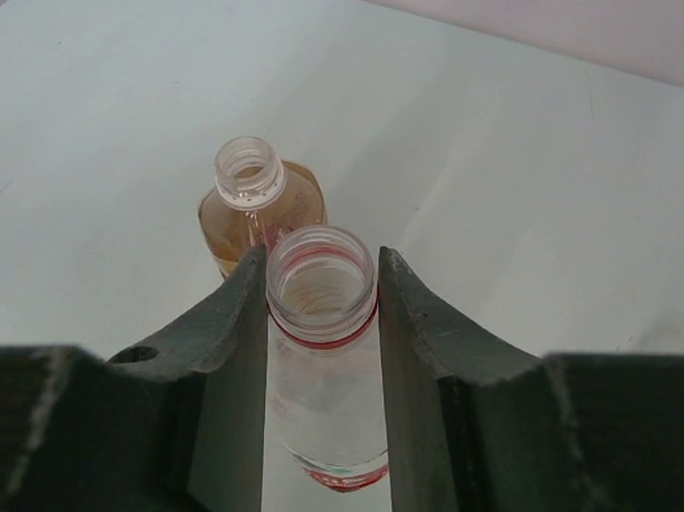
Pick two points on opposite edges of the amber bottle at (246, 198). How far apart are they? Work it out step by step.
Real span ≈ 5.8 cm
Edges: (200, 223), (304, 168)
Apparent span = sqrt((304 - 200)^2 + (223 - 168)^2) = 118 px
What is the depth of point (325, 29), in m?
0.554
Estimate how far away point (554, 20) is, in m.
0.505
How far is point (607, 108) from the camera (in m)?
0.458
